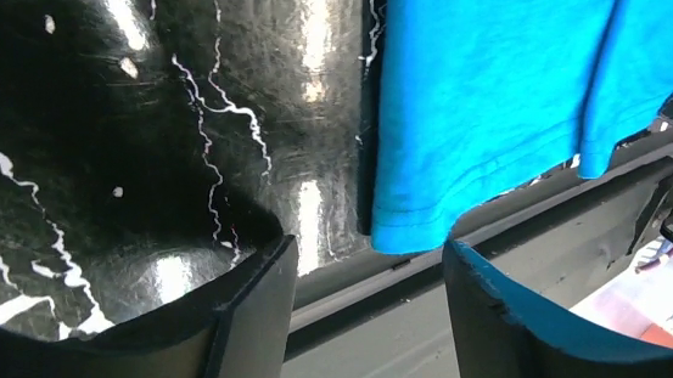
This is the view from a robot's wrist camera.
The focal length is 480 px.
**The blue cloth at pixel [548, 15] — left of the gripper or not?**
No

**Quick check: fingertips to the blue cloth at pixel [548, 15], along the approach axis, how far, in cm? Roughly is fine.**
Approximately 7 cm

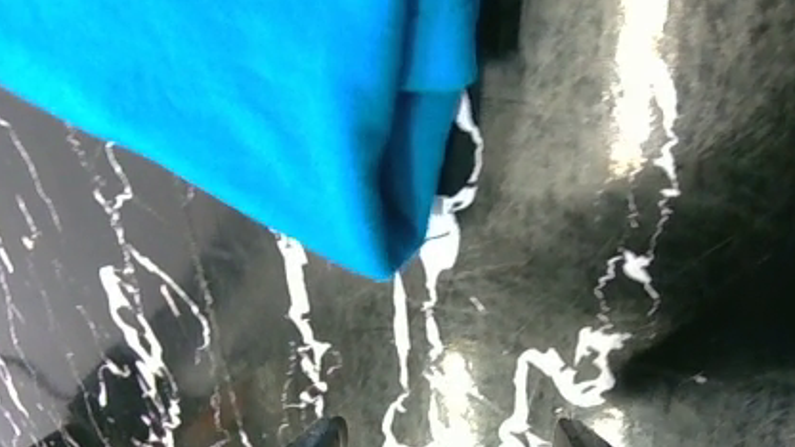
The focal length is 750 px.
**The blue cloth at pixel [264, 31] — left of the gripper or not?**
Yes

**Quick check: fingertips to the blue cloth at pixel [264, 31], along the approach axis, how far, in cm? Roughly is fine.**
Approximately 4 cm

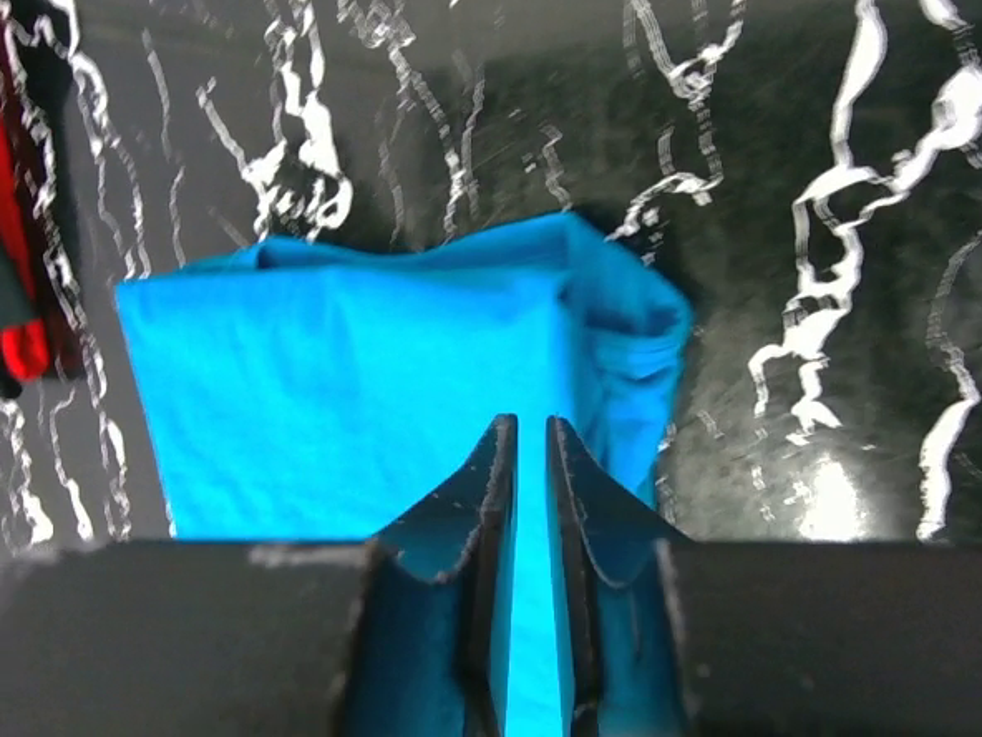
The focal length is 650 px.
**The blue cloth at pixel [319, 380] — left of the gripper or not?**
Yes

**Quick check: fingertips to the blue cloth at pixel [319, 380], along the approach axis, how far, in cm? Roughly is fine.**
Approximately 7 cm

